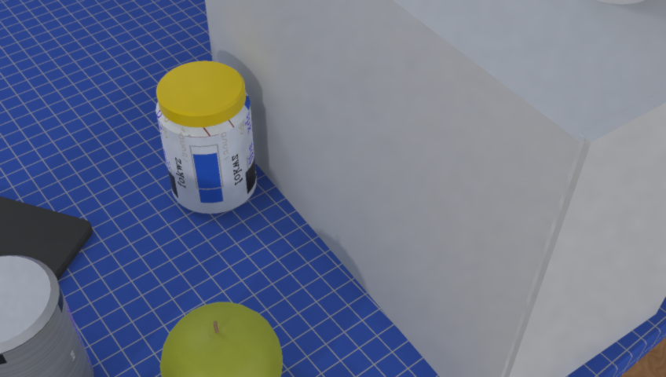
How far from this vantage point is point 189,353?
1.545 feet

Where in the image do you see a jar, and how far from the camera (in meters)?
[206, 136], 0.577 meters

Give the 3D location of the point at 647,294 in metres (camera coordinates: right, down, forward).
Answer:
(0.221, 0.074, 0.531)

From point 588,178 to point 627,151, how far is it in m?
0.025

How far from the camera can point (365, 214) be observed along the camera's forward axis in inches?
21.11

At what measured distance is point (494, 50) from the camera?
1.217 ft

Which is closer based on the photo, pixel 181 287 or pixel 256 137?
pixel 181 287

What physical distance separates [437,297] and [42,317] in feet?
0.803

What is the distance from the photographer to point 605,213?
0.386 metres

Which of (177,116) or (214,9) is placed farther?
(214,9)

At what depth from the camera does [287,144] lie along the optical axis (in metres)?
0.608

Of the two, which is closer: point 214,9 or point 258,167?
point 214,9

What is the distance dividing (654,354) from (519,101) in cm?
66.3

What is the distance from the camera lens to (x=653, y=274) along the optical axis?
509 mm

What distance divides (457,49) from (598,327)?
0.245 meters

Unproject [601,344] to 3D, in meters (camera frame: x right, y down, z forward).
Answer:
(0.193, 0.112, 0.543)

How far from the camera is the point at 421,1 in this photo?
40.1 cm

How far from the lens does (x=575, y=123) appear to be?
33.3cm
